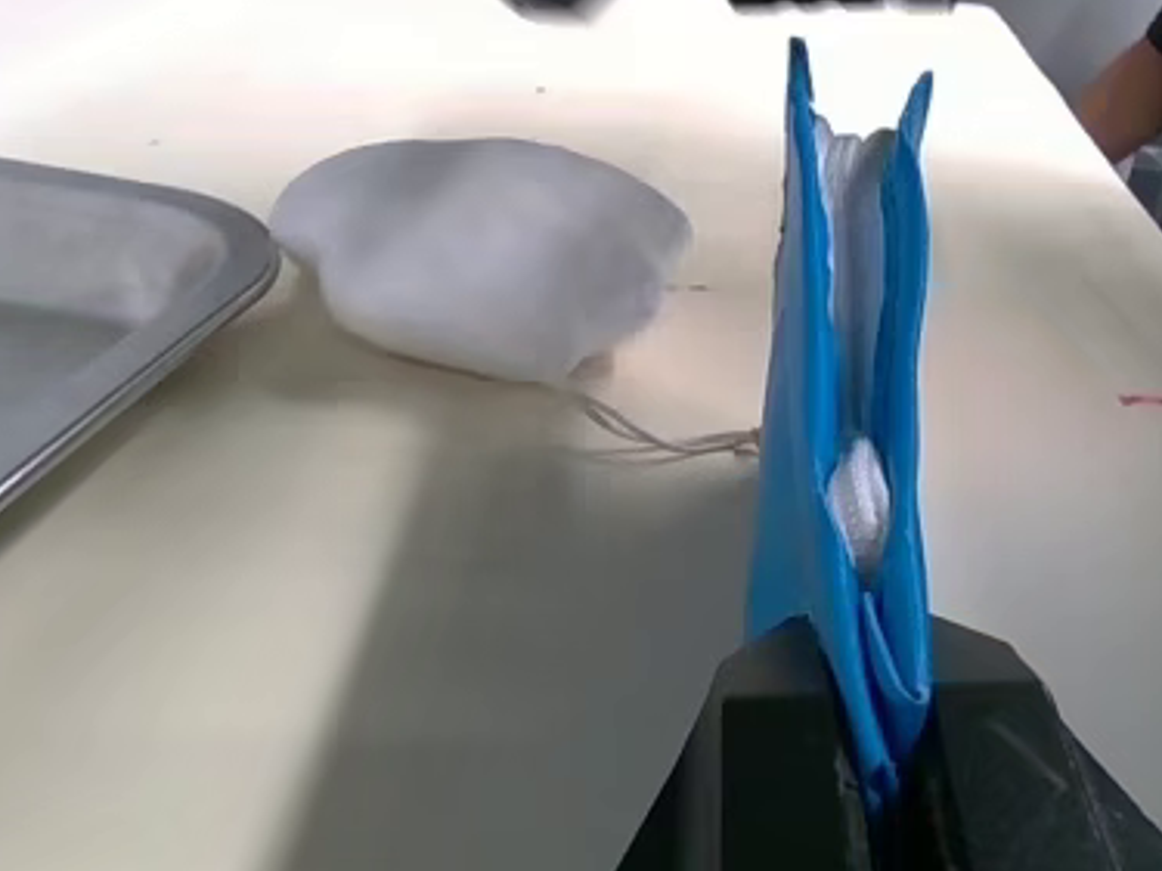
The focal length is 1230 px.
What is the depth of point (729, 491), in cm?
24.6
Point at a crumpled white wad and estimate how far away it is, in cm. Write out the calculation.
Position in the image: (478, 252)
Endpoints: (273, 206), (664, 293)
Span in pixels = sqrt((664 - 273)**2 + (293 - 206)**2) = 401 px
Physical span ~ 9.2 cm
Depth = focal length * physical span / span in pixels = 1230 * 9.2 / 401 = 28.2 cm
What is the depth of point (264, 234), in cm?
27.8
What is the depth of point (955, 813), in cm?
6.7
